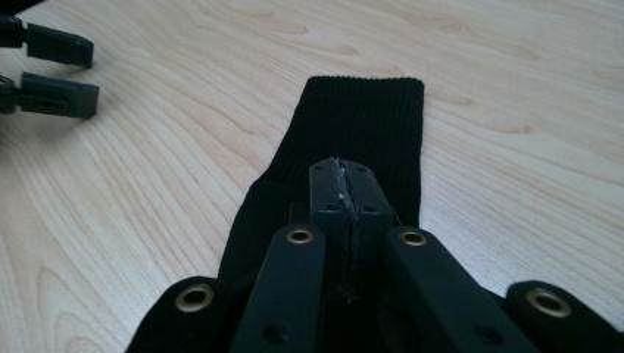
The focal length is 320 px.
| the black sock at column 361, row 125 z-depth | 0.18 m. |
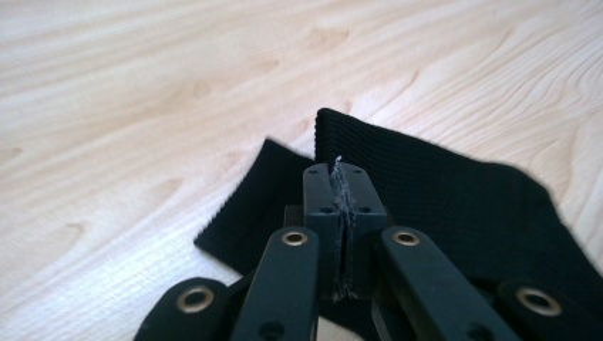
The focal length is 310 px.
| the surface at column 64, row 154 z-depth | 0.17 m. |
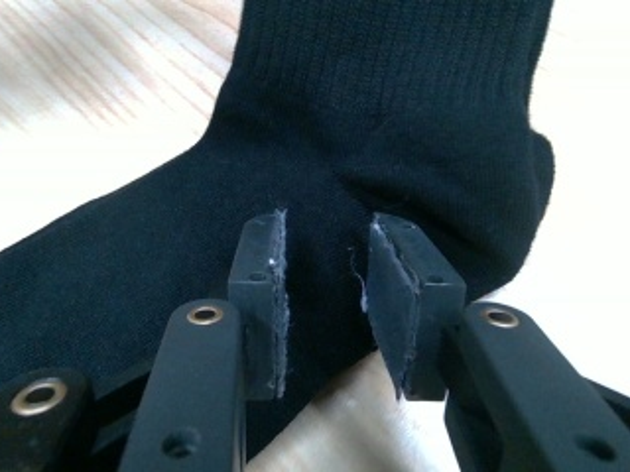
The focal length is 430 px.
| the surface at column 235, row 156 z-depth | 0.13 m. |
